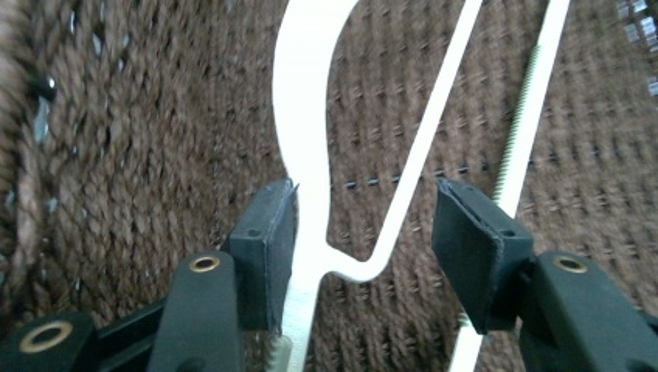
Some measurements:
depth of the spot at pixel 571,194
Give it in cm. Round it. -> 17 centimetres.
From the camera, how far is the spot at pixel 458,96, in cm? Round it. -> 19 centimetres.
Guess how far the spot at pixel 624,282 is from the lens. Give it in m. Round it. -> 0.16 metres.
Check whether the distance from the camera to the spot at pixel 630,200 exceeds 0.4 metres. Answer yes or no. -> No.
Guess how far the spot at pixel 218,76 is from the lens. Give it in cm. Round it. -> 19 centimetres.
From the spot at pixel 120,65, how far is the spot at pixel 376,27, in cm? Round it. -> 15 centimetres.
